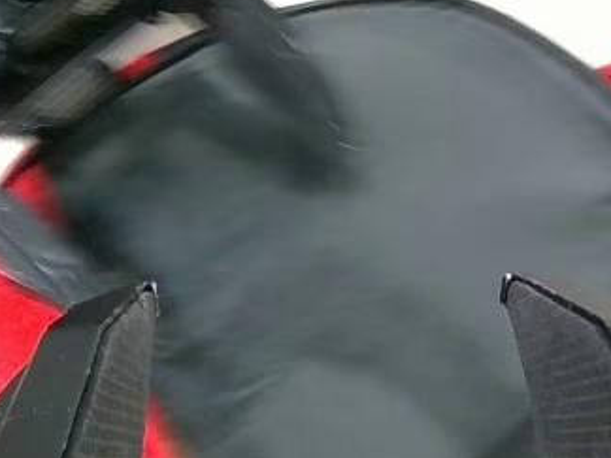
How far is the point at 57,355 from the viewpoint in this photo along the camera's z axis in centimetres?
7.5

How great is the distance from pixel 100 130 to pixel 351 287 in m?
0.086

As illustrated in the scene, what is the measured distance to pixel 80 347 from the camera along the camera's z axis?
2.98 inches

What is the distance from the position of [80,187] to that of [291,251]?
0.062 metres

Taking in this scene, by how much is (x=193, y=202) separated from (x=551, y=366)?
13.1cm

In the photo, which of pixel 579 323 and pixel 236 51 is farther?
pixel 236 51

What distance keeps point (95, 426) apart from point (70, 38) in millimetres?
142

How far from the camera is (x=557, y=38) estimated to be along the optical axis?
0.847ft

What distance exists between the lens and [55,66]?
189mm

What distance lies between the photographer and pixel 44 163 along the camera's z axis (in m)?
0.206

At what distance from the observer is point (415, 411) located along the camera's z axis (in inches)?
6.71

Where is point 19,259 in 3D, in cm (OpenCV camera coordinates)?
(-6.6, 0.7, 16.8)

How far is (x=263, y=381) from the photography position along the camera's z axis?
17.7 centimetres

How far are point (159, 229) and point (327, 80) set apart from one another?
69 mm

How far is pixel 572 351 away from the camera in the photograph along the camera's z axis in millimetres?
87

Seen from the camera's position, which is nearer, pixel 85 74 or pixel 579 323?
pixel 579 323

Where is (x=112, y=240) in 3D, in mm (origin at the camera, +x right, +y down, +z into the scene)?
(-53, 3, 199)

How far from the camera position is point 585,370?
3.28 inches

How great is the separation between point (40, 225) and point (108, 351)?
0.108m

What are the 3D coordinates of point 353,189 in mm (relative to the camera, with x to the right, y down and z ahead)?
(13, -11, 209)
